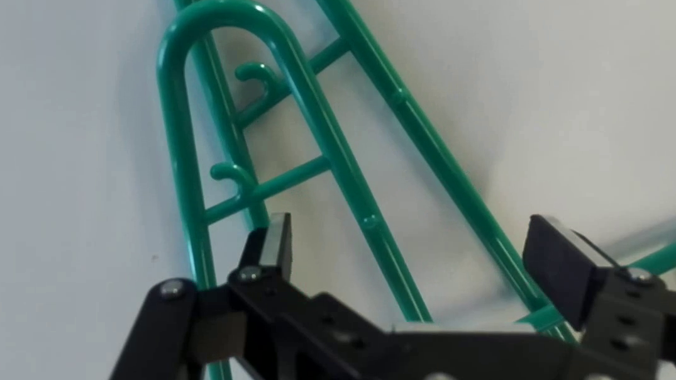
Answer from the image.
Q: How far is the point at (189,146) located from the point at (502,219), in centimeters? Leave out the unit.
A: 12.4
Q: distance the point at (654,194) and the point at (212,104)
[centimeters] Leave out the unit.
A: 17.3
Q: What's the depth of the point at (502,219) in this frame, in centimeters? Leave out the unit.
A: 17.6
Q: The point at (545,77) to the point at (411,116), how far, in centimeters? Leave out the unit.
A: 5.2
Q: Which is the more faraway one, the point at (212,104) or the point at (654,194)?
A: point at (654,194)
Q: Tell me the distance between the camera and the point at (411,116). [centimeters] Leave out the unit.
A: 15.4
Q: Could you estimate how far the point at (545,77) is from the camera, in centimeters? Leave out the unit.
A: 15.8
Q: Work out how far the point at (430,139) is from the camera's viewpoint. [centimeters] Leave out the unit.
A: 15.7
